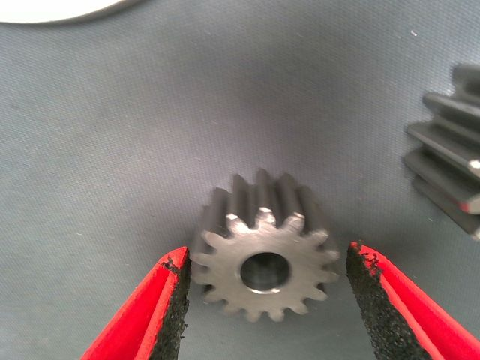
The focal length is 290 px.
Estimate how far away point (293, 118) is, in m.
0.087
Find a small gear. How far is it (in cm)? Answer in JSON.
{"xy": [260, 262], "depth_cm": 9.1}
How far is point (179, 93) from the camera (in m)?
0.083
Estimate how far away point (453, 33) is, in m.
0.075
